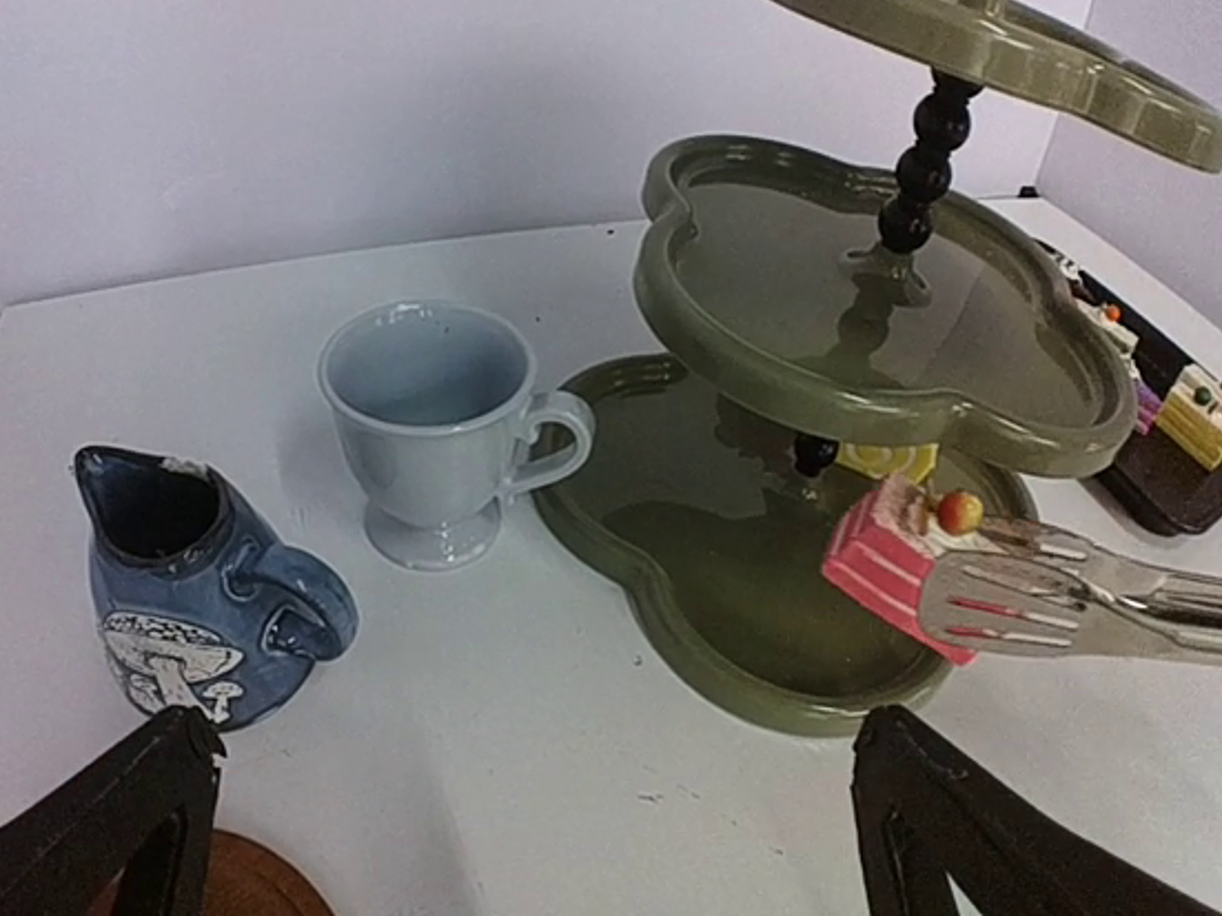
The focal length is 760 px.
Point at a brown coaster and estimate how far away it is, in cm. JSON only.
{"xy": [253, 881], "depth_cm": 20.6}
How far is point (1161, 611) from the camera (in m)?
0.174
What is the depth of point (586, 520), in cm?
34.5
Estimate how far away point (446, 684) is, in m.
0.287
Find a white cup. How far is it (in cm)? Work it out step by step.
Location: (424, 382)
Edges: (346, 324), (505, 503)
Size in the image = √((505 - 346)² + (503 - 324)²) = 239 px
Real size ≈ 10.2 cm
Distance = focal length × real size / size in the image = 760 × 10.2 / 239 = 32.4 cm
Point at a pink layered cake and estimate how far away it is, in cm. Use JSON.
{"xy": [888, 540], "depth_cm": 21.3}
